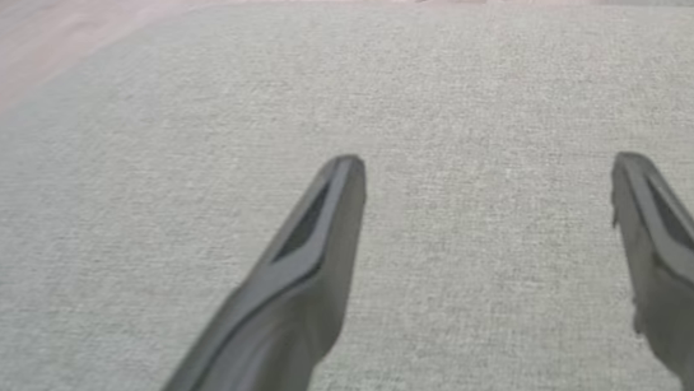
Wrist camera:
Does the surface at [512, 194] lie farther from the camera than the surface at [471, 0]? Reply YES or NO.
=> NO
Between the surface at [341, 245] and the surface at [158, 192], how far is it?
=> ~19.6 centimetres
How far from the camera would you say the surface at [322, 19] is?
=> ~41.4 centimetres
How far is the surface at [158, 192] from where the picture was taken?
=> ~27.3 centimetres
